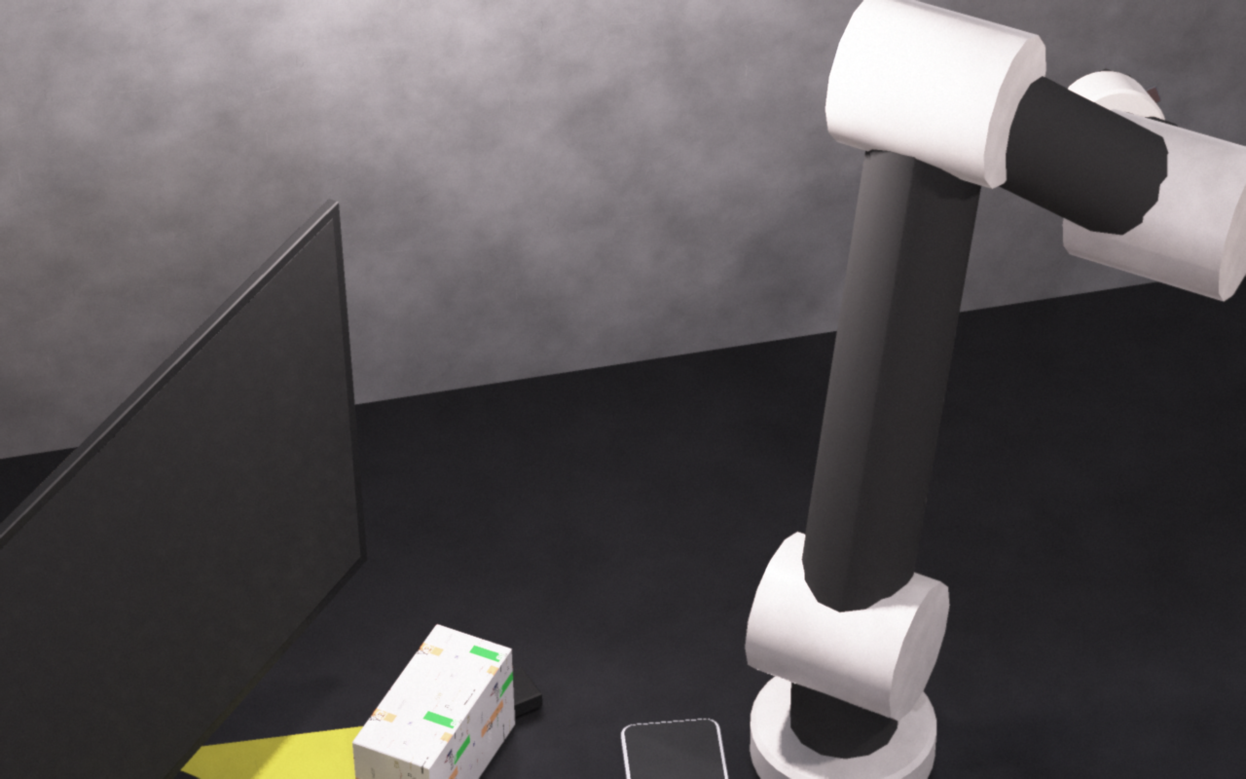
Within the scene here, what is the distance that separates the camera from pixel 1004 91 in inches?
90.10

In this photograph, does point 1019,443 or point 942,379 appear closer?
point 942,379

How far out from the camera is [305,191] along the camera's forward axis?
109.18 inches

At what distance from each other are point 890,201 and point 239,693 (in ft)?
1.917

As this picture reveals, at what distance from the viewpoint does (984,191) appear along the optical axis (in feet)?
9.606

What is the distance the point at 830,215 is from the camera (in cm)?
290.8

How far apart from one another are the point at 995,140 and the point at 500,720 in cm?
61.2

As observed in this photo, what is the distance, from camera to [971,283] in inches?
117.77

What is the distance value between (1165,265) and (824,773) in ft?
1.503

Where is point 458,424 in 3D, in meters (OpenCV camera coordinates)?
(-0.136, 0.028, 2.907)

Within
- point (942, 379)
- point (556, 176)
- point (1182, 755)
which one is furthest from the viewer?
point (556, 176)

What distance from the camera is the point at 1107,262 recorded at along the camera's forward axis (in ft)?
7.970

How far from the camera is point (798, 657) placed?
2507mm

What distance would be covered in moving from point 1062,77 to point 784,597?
594mm

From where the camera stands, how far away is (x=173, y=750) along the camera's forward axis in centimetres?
243.8

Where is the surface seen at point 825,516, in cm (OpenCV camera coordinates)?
(14.2, 8.9, 247.0)

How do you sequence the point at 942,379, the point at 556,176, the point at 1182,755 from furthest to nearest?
the point at 556,176 → the point at 1182,755 → the point at 942,379

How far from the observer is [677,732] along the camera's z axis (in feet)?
8.631

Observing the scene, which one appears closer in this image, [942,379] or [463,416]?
[942,379]

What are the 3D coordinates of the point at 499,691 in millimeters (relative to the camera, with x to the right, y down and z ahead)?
(-91, 223, 2597)

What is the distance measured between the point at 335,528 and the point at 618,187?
1.449 ft

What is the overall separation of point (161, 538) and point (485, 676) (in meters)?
0.340
